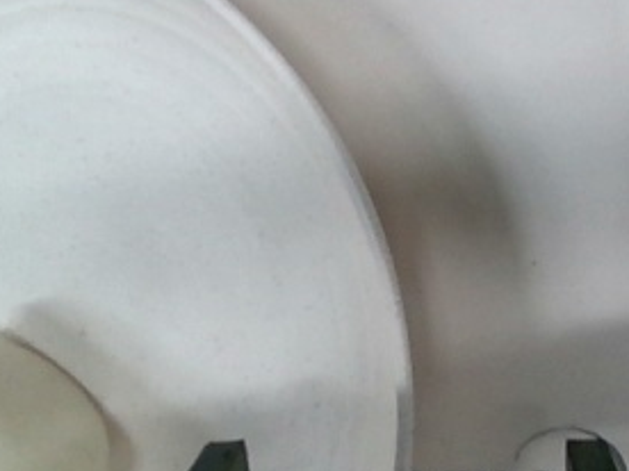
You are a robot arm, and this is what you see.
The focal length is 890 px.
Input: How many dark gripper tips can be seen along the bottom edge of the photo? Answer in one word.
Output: Two
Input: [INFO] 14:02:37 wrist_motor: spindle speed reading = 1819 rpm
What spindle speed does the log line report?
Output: 1819 rpm
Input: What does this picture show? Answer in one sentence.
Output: It shows a close view from above of a pale, plate-like round item on a light surface, with part of a cream-coloured rounded object at the lower left.
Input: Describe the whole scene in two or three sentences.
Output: A large, pale round item that looks like a plate lies on a light surface and casts a soft shadow to its right. A cream-coloured rounded object is partly visible in the lower left corner. Two dark gripper tips poke in along the bottom edge, and a thin dark curved line shows near the right one.
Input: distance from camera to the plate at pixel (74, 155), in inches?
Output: approx. 9.4 inches
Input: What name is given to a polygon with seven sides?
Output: A heptagon
